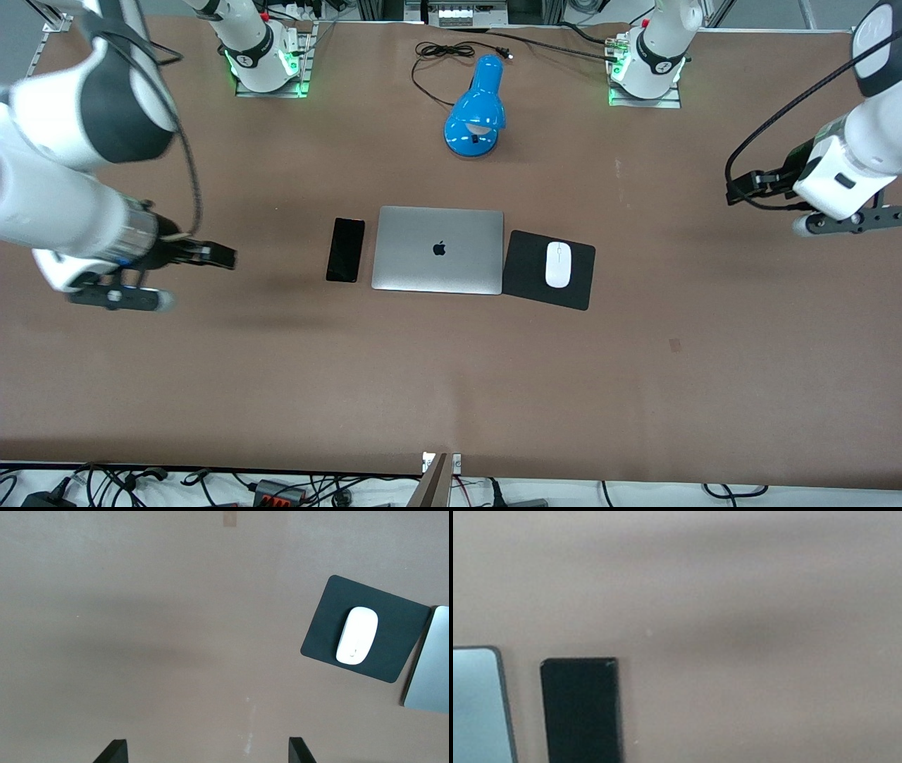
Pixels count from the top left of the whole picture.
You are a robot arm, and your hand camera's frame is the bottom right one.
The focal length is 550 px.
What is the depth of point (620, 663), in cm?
51.3
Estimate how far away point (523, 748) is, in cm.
53.9
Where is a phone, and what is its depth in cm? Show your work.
Position in the image: (582, 735)
Endpoints: (547, 739), (622, 734)
Apparent span = sqrt((622 - 547)^2 + (739 - 734)^2) = 75 px
True span ≈ 7.4 cm
Distance = focal length * true span / apparent span = 550 * 7.4 / 75 = 54.3 cm
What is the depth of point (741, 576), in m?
0.49
